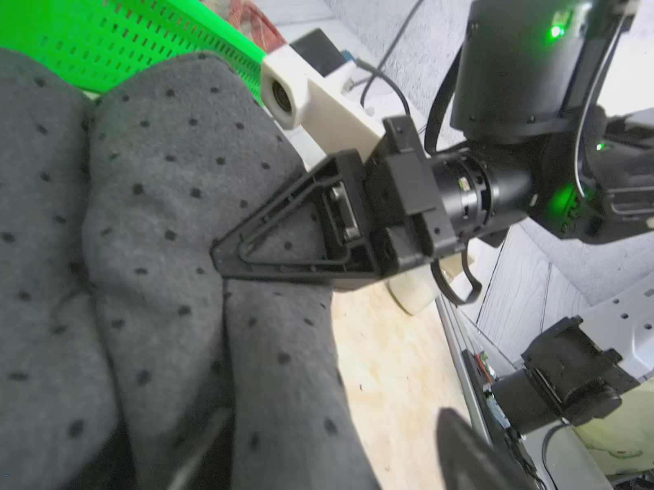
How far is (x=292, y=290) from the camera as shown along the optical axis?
11.8 centimetres

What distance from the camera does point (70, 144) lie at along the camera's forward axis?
0.123 m

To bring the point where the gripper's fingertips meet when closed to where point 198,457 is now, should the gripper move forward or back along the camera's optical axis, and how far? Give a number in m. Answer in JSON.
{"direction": "back", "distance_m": 0.027}

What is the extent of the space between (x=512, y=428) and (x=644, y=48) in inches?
24.17

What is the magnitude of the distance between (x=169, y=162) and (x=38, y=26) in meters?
0.132

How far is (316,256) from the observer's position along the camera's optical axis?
129mm

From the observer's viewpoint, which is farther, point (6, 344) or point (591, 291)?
point (591, 291)

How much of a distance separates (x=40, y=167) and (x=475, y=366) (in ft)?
1.633

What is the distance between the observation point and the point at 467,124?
0.544 ft

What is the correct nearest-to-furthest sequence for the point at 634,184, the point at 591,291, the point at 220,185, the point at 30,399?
the point at 30,399 → the point at 220,185 → the point at 634,184 → the point at 591,291

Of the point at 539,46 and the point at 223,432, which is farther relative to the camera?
the point at 539,46

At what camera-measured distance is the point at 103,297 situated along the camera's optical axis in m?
0.093

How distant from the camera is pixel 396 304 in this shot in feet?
1.255

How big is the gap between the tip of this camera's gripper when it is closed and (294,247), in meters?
0.062

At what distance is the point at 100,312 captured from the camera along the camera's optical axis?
0.300 ft

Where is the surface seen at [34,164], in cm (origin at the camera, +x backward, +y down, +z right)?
(-11.0, -3.0, -11.9)

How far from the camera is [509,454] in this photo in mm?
286

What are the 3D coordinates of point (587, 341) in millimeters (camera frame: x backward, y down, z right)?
(-296, 98, 280)

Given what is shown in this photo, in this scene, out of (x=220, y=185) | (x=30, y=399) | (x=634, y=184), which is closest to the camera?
(x=30, y=399)

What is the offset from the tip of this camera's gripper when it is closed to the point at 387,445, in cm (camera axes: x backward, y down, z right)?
(-9.4, 7.7, 4.3)

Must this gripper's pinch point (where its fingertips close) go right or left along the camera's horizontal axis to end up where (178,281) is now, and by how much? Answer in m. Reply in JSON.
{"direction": "left", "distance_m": 0.052}

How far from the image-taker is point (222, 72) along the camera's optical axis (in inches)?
5.19

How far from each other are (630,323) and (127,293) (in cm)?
42.4

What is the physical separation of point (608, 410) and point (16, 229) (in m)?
0.468

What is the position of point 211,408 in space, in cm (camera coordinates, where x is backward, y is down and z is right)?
(-8.9, 5.1, -3.9)

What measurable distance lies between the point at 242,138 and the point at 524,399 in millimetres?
394

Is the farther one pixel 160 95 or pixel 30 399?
pixel 160 95
